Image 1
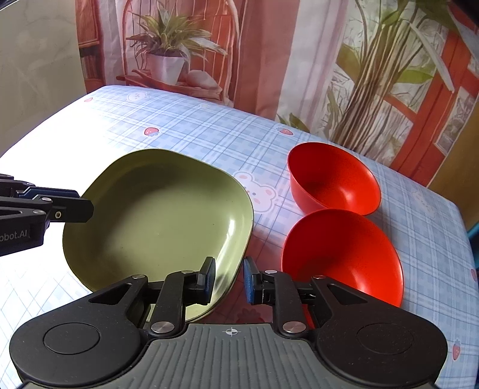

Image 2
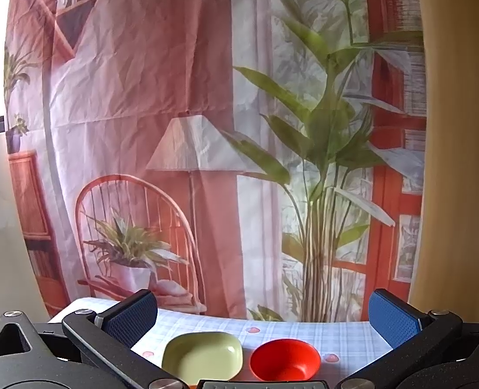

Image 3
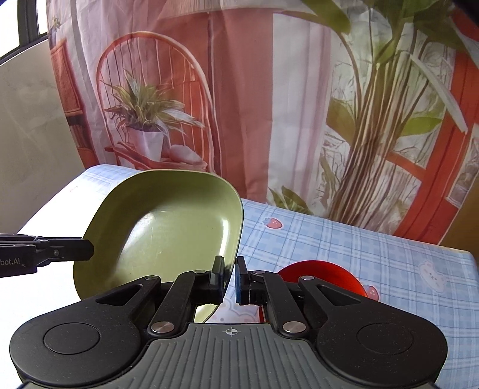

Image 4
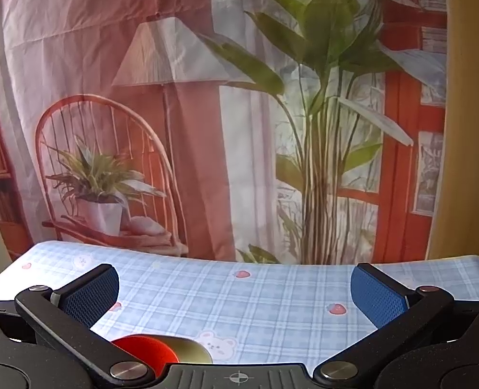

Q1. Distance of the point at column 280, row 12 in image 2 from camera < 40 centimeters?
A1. No.

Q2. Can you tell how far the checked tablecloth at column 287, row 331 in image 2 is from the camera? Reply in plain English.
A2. Roughly 63.5 centimeters from the viewpoint.

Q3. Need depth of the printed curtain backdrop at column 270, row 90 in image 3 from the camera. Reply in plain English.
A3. Somewhere near 32.5 centimeters.

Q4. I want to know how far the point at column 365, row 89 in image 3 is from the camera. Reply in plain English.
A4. Its depth is about 24.4 centimeters.

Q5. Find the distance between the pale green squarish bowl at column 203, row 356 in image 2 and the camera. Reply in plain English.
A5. It's 57.1 centimeters away.

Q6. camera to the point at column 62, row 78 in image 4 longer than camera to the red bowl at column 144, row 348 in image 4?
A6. Yes.

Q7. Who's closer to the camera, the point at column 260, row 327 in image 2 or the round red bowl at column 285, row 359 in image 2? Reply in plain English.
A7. The round red bowl at column 285, row 359 in image 2 is nearer.

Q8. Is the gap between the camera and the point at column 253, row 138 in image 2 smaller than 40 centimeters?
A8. No.

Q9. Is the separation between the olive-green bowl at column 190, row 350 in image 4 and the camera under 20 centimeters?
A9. No.

